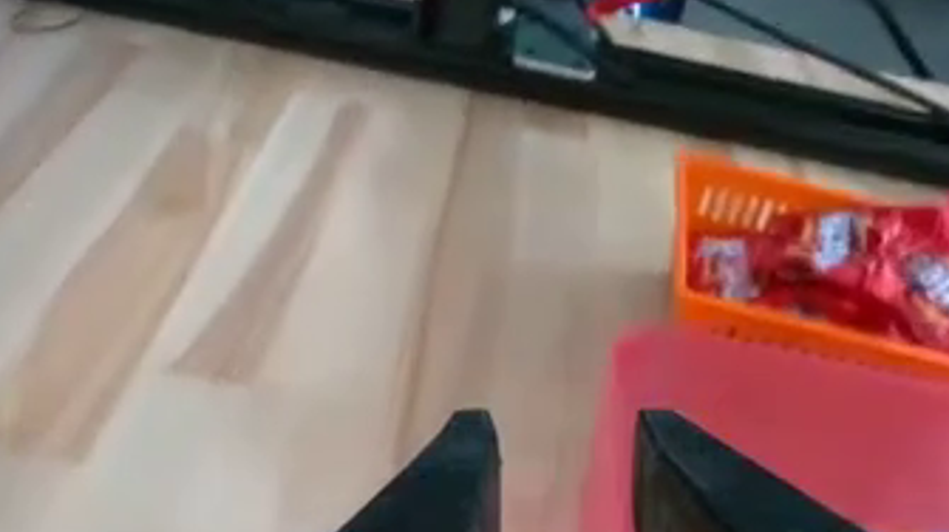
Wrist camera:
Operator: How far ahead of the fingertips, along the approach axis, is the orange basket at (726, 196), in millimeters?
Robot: 312 mm
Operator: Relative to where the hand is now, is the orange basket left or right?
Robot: right
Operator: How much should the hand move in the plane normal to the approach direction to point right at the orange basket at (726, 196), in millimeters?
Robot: 91 mm right / 47 mm down
